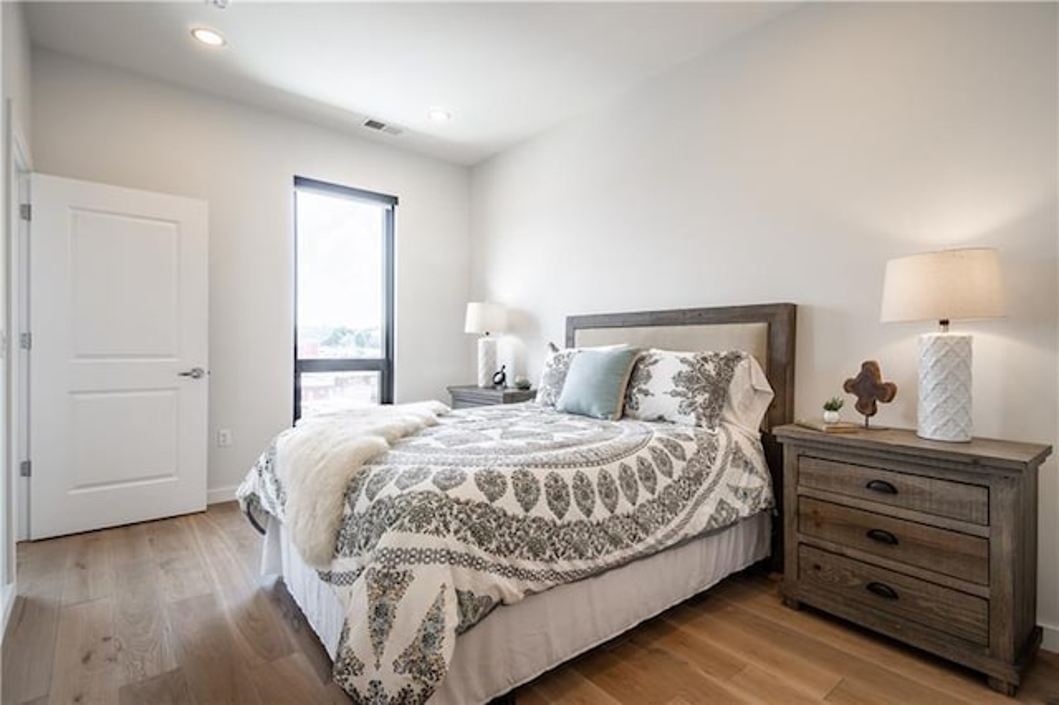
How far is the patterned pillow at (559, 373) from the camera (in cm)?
304.1
